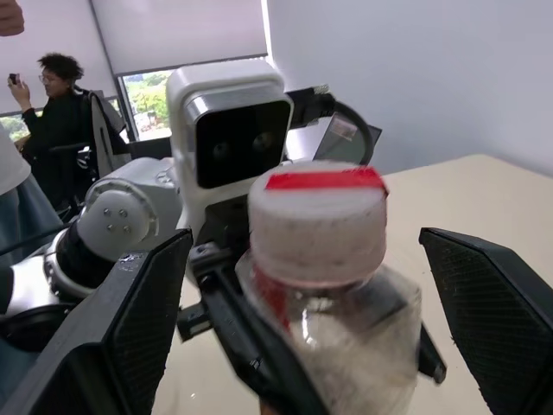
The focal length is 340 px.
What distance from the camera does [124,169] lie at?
229 millimetres

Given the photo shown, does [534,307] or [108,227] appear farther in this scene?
[108,227]

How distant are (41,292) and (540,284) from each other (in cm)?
29.4

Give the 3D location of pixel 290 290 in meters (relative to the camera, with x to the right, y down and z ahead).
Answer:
(0.005, 0.023, 0.094)

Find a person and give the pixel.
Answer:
[56,113]

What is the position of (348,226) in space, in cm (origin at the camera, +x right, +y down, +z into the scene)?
(1.8, 0.4, 8.2)

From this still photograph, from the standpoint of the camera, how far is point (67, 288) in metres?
0.246

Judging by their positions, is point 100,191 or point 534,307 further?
point 100,191

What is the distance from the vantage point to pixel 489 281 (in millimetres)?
73

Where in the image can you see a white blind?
(182, 29)

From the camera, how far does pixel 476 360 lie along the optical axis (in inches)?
3.03

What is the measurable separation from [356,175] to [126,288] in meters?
0.063

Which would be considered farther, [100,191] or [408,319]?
[100,191]

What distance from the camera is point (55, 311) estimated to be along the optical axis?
24.9cm

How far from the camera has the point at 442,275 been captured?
9.3cm

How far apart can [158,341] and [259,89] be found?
96 mm

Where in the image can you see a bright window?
(151, 96)

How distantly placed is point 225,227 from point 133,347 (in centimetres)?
7.7

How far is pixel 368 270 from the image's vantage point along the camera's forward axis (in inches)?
3.63

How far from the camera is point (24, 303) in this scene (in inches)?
9.71
